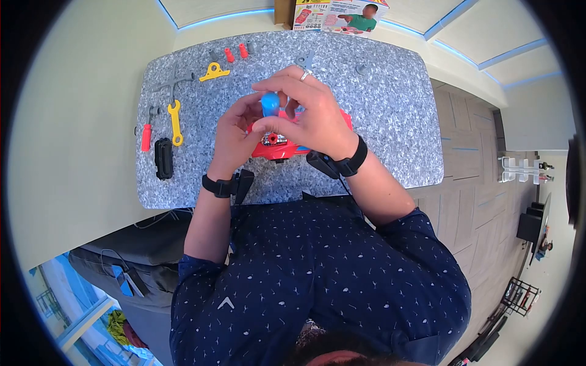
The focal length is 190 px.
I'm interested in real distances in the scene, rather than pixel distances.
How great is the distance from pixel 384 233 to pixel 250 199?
31.7 centimetres

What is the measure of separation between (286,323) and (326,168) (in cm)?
24.5

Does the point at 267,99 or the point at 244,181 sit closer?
the point at 267,99

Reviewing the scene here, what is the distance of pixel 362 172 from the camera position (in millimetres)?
283

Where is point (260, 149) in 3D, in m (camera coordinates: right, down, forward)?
(-0.074, -0.068, 0.391)

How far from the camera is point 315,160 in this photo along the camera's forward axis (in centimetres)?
31.2

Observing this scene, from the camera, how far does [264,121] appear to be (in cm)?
24.0

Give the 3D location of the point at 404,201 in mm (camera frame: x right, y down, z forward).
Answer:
(213, 40, 321)

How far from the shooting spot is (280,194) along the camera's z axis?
458 mm

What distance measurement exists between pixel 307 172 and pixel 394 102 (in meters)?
0.341

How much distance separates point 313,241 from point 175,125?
44.6 cm

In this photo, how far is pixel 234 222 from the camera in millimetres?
523

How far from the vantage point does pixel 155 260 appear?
0.492 meters

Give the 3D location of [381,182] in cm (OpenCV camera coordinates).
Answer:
(14.9, 0.2, 29.9)

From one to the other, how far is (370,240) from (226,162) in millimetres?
270

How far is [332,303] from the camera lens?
0.601 feet

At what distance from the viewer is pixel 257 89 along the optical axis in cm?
22.7

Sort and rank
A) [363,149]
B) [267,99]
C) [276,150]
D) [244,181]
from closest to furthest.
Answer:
1. [267,99]
2. [363,149]
3. [244,181]
4. [276,150]

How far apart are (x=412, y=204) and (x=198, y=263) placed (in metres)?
0.451

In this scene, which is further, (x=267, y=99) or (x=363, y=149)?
(x=363, y=149)

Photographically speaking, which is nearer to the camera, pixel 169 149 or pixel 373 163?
pixel 373 163

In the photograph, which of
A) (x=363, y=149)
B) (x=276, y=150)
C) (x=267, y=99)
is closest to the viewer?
(x=267, y=99)

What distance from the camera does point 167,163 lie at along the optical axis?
1.364ft
